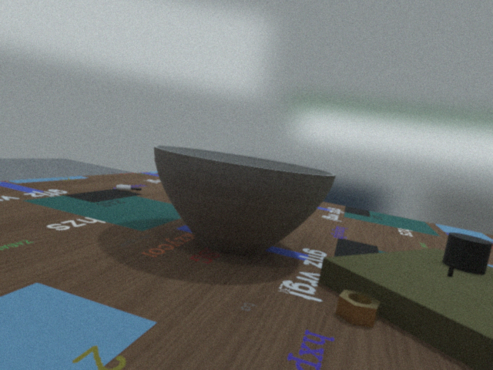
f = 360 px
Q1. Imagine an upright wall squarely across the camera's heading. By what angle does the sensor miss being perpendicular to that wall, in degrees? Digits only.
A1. 83

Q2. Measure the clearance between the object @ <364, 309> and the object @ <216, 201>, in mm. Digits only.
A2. 76

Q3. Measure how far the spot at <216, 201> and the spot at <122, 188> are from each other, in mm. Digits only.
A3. 329

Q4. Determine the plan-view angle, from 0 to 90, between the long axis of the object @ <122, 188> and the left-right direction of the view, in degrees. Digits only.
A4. 24

